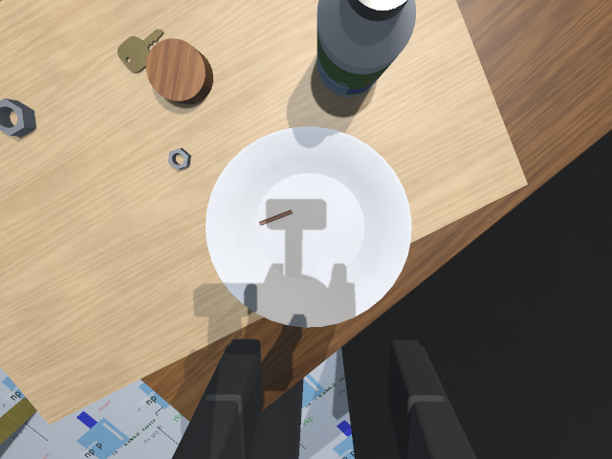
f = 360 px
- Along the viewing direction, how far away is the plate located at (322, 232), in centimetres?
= 33.1
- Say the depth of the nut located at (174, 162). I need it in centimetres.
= 32.0
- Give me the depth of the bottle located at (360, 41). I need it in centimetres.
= 17.7
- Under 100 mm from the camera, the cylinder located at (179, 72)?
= nope
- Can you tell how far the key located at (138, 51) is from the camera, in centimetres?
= 30.3
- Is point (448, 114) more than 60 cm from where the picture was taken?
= nope
